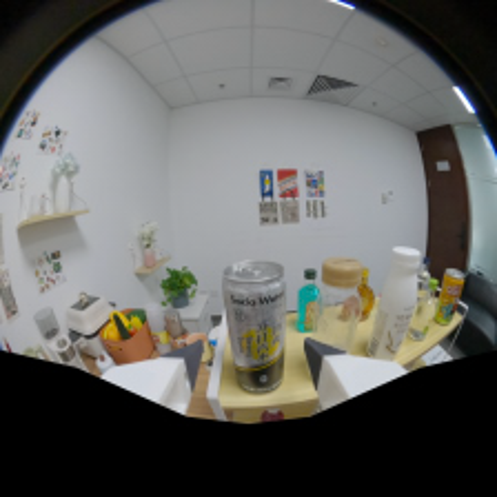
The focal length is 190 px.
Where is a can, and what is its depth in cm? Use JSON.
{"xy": [254, 325], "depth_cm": 14.6}
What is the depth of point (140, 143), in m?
1.192
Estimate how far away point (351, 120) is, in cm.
168.3
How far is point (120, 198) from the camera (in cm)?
102.8
